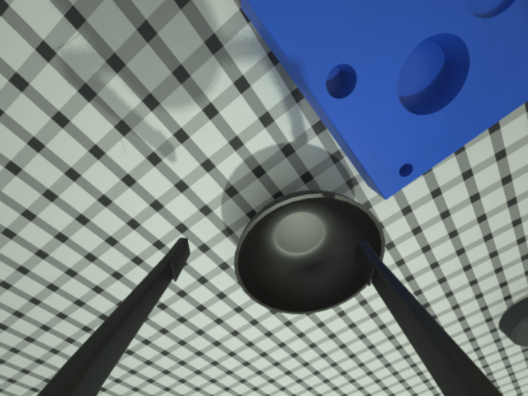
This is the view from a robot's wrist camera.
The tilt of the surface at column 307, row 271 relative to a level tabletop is 45°.
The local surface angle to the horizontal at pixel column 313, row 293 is 68°.
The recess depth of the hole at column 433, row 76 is 2.0cm.
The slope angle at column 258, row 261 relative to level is 49°.
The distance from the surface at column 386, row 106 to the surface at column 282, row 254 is 16.0cm.
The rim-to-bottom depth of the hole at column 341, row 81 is 1.9cm.
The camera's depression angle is 64°.
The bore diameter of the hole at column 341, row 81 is 2.0cm.
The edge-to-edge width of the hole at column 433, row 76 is 4.8cm.
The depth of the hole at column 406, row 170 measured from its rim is 0.8cm.
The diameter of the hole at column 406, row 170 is 1.1cm.
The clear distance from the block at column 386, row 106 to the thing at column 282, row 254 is 1.9cm.
